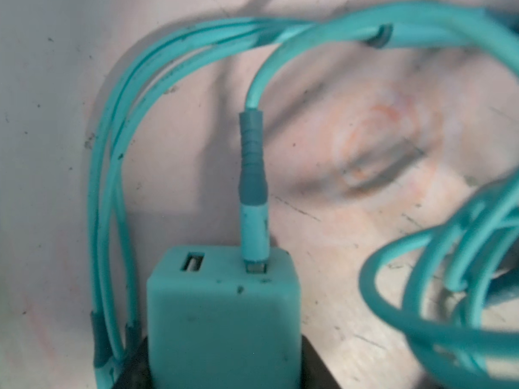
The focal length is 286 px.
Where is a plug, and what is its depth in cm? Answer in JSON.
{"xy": [221, 327], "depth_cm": 6.9}
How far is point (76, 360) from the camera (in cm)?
11.4
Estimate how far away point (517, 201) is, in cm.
7.5
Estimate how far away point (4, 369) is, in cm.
12.1
